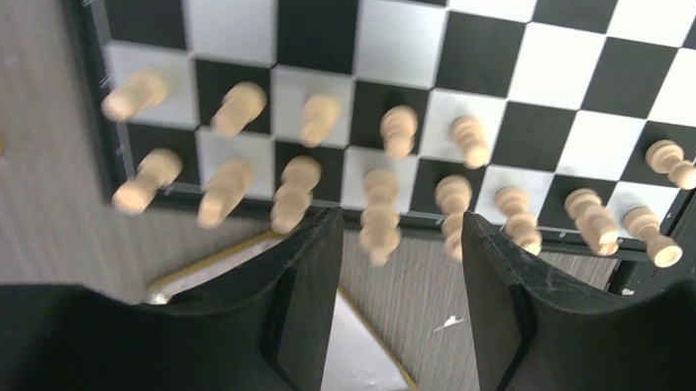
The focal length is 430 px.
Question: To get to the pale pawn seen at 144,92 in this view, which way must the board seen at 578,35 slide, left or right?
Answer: left

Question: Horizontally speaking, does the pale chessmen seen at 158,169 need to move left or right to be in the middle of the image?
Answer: right

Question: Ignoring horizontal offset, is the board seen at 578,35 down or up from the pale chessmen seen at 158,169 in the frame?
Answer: up

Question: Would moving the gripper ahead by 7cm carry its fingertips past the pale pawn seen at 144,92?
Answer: yes

